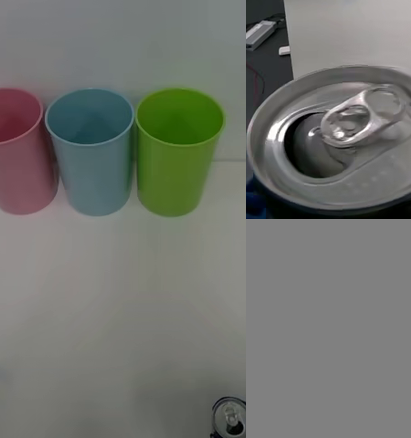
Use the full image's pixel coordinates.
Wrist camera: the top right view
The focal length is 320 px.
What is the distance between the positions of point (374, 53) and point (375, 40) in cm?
2.6

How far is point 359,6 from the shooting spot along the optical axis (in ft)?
1.32

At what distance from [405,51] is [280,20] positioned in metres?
2.26

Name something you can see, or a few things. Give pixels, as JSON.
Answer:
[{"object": "aluminum can", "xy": [352, 196]}]

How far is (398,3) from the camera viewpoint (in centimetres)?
39.9

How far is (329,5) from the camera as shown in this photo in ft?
1.37

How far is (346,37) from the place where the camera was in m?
0.34

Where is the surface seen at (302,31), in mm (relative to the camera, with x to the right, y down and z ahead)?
(-31, -92, 362)

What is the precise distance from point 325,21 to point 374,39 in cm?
8.0

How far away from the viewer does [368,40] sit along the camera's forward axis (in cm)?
32.6

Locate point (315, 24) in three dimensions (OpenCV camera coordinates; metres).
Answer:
(-0.015, -0.103, 0.372)

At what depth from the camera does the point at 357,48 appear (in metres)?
0.32

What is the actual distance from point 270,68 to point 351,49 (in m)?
1.63

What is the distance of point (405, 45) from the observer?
311 millimetres

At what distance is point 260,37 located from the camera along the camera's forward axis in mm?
2133
